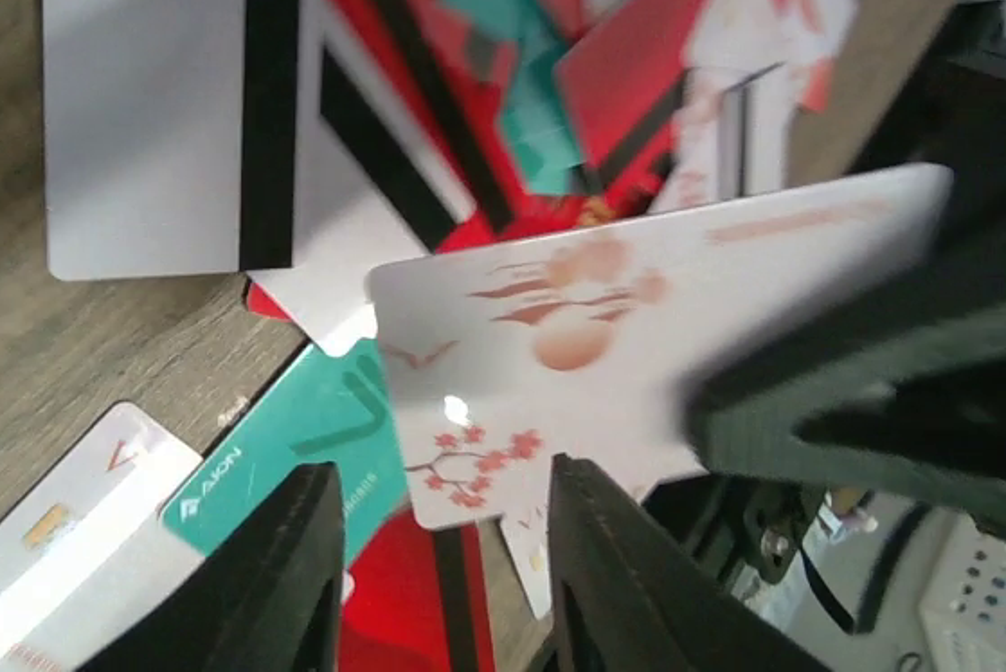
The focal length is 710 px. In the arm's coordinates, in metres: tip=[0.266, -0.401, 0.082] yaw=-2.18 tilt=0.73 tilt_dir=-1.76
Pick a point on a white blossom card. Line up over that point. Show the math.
White blossom card: pixel (634, 321)
Going straight down, the gripper lands at: (219, 360)
Offset right in the image ~ 0.030 m
Offset up in the image ~ 0.021 m
Image right, in the arm's axes = (cos(yaw), sin(yaw)) = (cos(-2.18), sin(-2.18)) = (-0.572, -0.820)
Image up, in the arm's axes = (-sin(yaw), cos(yaw)) = (0.820, -0.572)
Move = offset right * image right + offset up * image up = 0.030 * (-0.572, -0.820) + 0.021 * (0.820, -0.572) = (0.000, -0.037) m
Target = tip + move = (0.266, -0.401) + (0.000, -0.037) = (0.266, -0.438) m
Length of the move = sqrt(0.000**2 + (-0.037)**2) = 0.037 m
Lined up to begin with (within 0.02 m)? 0.037 >= 0.02, so no
